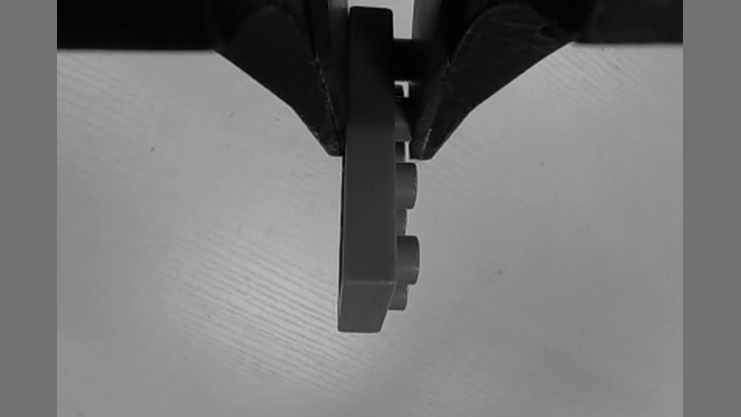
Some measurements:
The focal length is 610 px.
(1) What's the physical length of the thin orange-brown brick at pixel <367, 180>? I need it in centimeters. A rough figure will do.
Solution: 7cm.
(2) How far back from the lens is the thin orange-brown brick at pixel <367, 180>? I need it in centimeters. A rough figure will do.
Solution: 11cm.
